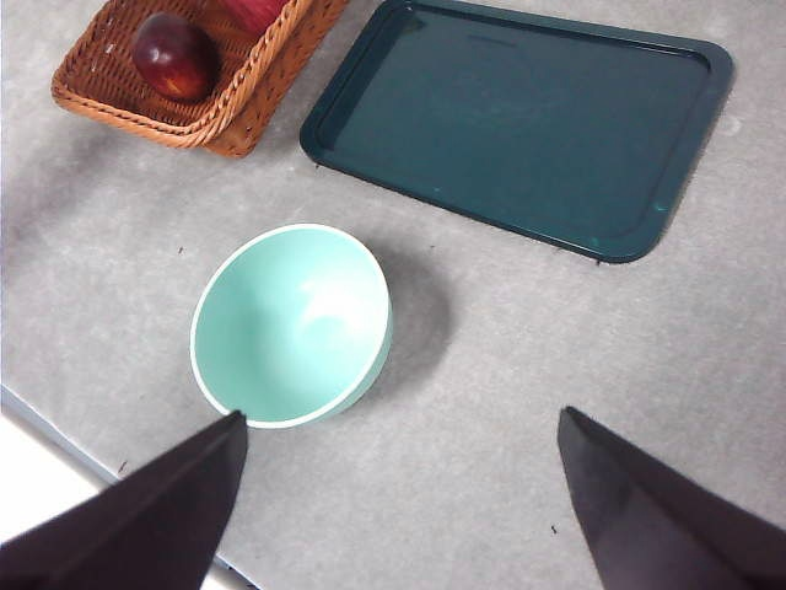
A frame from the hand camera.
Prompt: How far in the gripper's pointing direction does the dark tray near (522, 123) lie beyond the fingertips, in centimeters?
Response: 28.8 centimeters

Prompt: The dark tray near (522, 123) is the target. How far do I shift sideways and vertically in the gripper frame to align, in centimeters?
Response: Right 8.1 centimeters, up 4.3 centimeters

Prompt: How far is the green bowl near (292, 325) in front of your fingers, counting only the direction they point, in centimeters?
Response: 23.3 centimeters

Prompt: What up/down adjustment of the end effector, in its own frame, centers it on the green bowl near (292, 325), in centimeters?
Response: Down 8.2 centimeters

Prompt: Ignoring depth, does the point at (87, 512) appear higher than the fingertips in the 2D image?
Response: No

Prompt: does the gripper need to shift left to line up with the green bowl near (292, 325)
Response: Yes

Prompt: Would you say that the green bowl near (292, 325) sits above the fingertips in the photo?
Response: Yes

